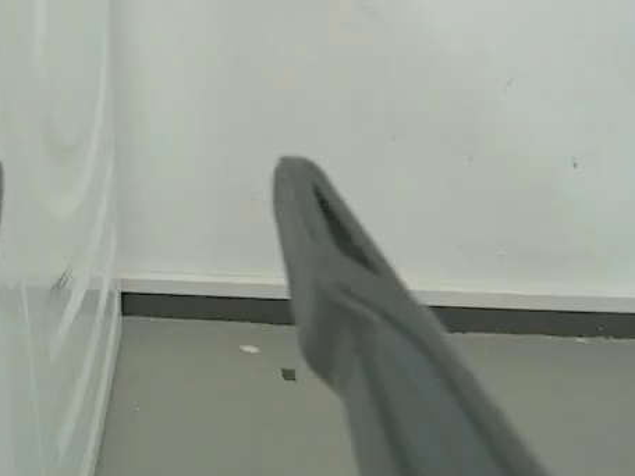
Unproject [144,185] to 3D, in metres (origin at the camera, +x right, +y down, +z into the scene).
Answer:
(-0.222, -0.065, 0.878)

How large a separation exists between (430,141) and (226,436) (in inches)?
16.86

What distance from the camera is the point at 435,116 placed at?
2.898 feet

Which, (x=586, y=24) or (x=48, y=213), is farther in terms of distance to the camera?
(x=586, y=24)

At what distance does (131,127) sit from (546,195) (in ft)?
1.715

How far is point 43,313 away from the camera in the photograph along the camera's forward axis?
0.461m

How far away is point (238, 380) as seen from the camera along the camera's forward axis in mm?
906

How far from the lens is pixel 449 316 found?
1016mm

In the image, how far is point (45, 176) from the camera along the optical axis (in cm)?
45.2

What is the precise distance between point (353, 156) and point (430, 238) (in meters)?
0.156

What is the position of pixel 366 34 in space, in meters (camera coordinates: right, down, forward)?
(0.058, -0.238, 0.820)

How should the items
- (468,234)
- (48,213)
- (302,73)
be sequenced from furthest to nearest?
(468,234)
(302,73)
(48,213)

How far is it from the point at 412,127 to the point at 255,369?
363mm

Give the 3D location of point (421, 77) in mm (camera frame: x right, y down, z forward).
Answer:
(120, -191, 856)

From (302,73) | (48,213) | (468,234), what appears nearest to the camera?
(48,213)

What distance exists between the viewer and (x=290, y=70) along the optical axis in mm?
829

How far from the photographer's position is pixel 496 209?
3.137 ft

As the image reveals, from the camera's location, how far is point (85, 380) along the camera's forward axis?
2.170 feet

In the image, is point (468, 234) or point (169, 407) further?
point (468, 234)

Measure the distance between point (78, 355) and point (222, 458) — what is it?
252mm

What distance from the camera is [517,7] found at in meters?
0.833

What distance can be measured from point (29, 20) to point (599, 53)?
2.276ft
